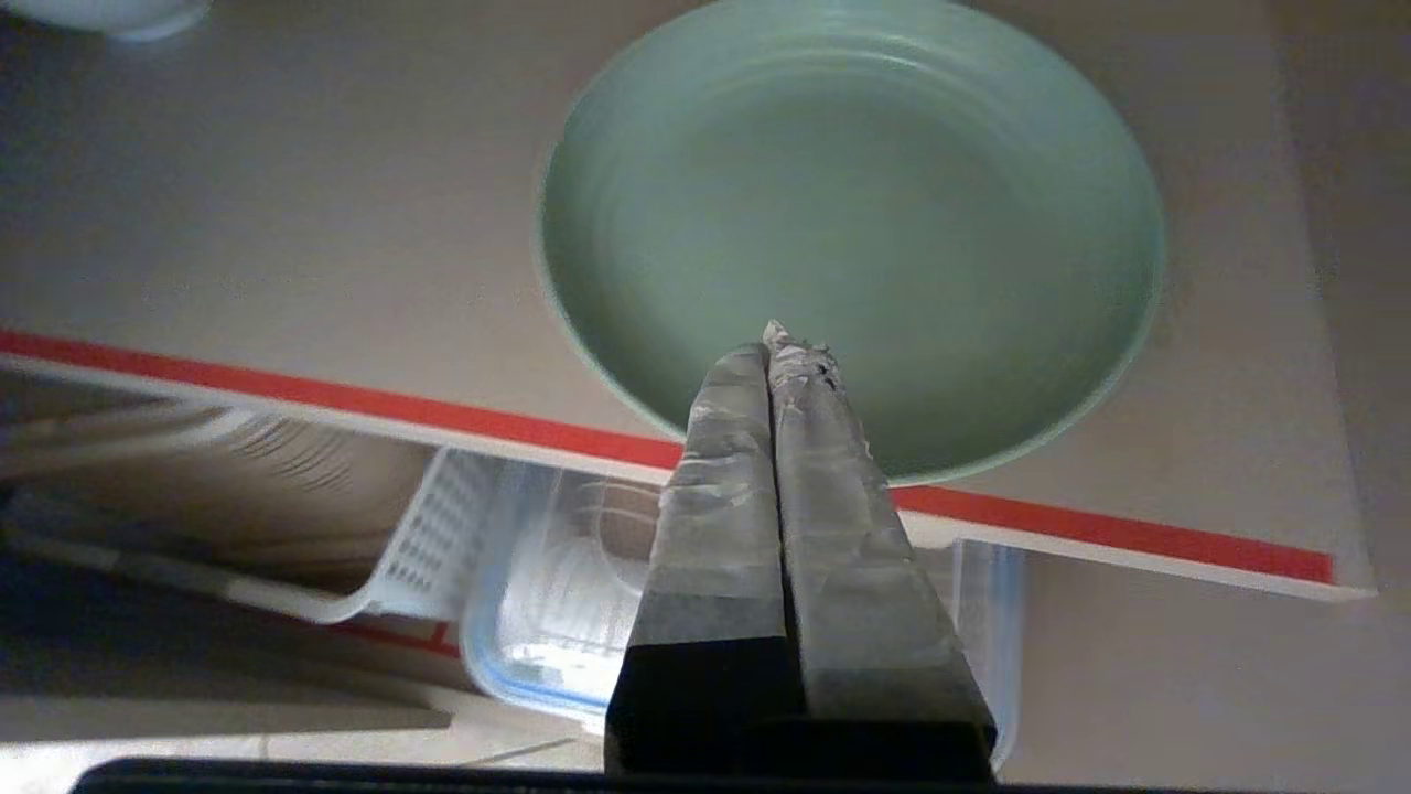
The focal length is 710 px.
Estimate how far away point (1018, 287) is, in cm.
24.4
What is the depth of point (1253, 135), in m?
0.272
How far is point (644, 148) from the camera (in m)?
0.271
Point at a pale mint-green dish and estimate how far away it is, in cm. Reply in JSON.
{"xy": [844, 169], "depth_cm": 27.5}
